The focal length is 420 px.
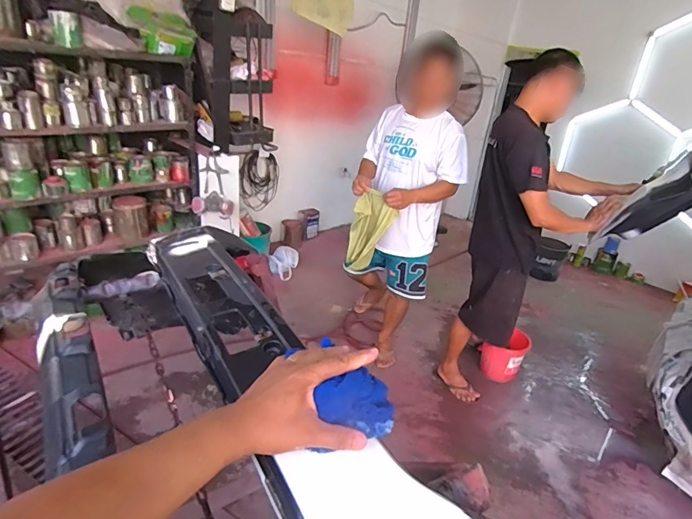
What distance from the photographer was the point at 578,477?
1710mm

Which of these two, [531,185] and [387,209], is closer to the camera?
[531,185]

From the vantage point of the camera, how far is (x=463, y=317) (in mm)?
1942

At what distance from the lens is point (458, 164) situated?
6.110ft

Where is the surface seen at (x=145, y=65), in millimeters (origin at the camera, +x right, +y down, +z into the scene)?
(-1068, -1039, 2361)

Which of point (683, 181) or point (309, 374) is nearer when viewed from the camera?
point (309, 374)

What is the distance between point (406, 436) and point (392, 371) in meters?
0.381

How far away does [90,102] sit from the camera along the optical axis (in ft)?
7.165

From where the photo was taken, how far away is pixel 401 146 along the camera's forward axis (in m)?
1.945

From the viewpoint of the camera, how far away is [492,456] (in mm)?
1793

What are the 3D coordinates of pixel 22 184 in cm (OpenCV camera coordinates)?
(-151.2, -35.5, 211.5)

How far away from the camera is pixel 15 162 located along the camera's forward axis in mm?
2094

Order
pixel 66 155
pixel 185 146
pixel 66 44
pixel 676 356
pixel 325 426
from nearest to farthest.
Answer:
1. pixel 325 426
2. pixel 676 356
3. pixel 66 44
4. pixel 66 155
5. pixel 185 146

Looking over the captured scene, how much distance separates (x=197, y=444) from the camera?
390 millimetres

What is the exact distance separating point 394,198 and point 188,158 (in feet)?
4.540

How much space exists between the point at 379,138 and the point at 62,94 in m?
1.472

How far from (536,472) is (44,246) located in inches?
103.02

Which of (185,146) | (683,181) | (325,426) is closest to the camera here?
(325,426)

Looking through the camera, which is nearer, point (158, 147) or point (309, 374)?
point (309, 374)

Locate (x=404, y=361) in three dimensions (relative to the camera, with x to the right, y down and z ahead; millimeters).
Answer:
(321, 556, 2285)

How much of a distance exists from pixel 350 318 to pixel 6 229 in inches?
73.69

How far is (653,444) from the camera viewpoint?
6.096ft

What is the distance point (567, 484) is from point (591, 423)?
1.633 feet
